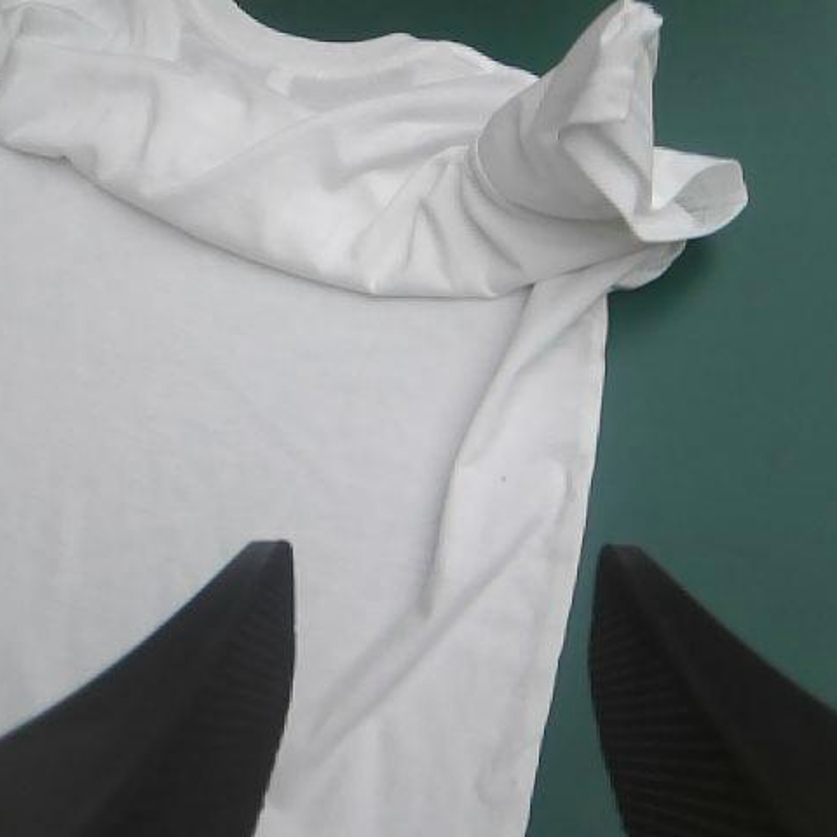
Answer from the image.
Q1. Horizontally speaking, is the cloth at x=229, y=279 right of the tool tip? (yes/no)
A1. No

Q2. The cloth at x=229, y=279: still ahead of the fingertips after they advance 800 millimeters in the direction they face? (yes/no)
A2. No

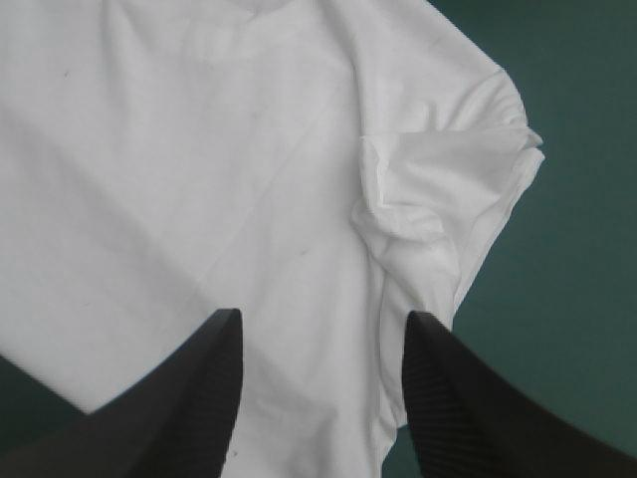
Q3. The T-shirt at x=313, y=166: still ahead of the fingertips after they advance 86 millimeters in the direction they face? (yes/no)
A3. Yes

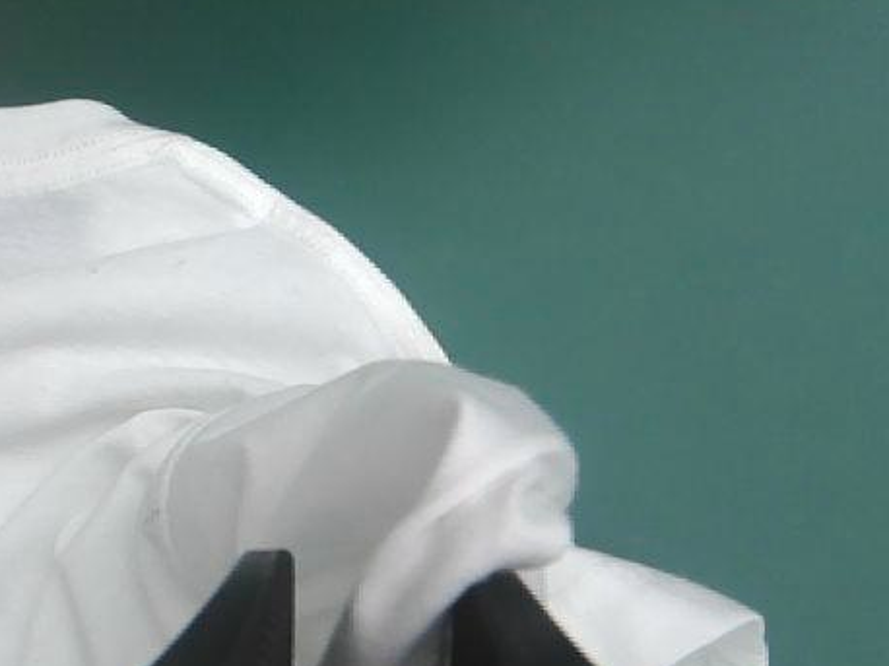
Q4. The T-shirt at x=65, y=366: still ahead of the fingertips after they advance 50 millimeters in the direction they face? (yes/no)
A4. Yes

